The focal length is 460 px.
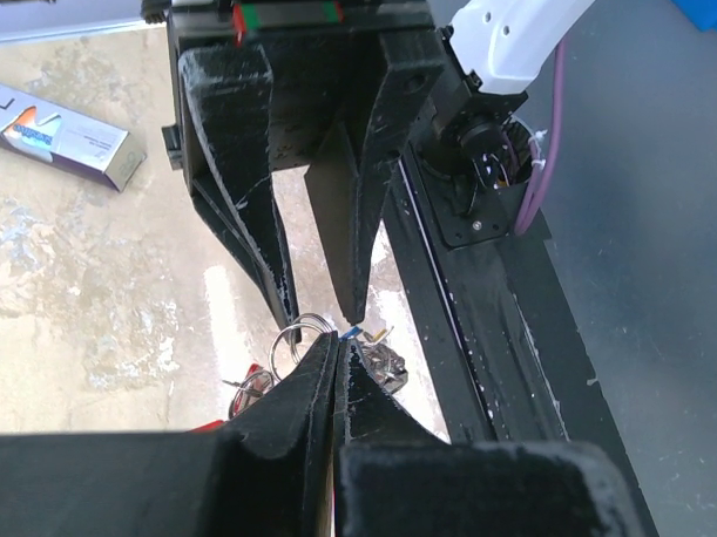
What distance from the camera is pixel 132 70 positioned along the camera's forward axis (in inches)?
19.59

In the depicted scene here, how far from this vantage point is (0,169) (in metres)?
0.45

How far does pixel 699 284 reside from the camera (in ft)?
1.52

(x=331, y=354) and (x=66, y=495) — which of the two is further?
(x=331, y=354)

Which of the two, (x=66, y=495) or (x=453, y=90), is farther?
(x=453, y=90)

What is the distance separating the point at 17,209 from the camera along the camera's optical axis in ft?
1.44

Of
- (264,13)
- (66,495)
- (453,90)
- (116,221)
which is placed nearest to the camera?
(66,495)

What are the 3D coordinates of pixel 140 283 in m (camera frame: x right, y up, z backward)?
(-0.203, -0.014, -0.426)

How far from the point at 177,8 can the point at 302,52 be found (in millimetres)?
34

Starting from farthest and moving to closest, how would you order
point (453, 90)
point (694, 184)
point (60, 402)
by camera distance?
1. point (694, 184)
2. point (60, 402)
3. point (453, 90)

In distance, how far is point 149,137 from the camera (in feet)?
1.55

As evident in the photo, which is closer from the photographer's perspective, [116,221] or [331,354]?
[331,354]

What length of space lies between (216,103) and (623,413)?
448 millimetres

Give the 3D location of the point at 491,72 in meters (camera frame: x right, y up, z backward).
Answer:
(0.095, 0.140, -0.324)

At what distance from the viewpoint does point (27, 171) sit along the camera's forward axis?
451 millimetres

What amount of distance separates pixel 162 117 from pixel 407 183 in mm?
268

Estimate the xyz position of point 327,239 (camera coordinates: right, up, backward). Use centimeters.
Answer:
(-1.4, 1.3, -20.7)

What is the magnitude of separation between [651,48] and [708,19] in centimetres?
8.0

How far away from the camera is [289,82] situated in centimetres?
14.5

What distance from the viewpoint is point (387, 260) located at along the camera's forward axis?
1.491ft

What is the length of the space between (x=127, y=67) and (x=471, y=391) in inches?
19.47

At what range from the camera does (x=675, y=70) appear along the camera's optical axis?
55.2 centimetres

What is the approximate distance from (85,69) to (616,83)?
0.61 meters
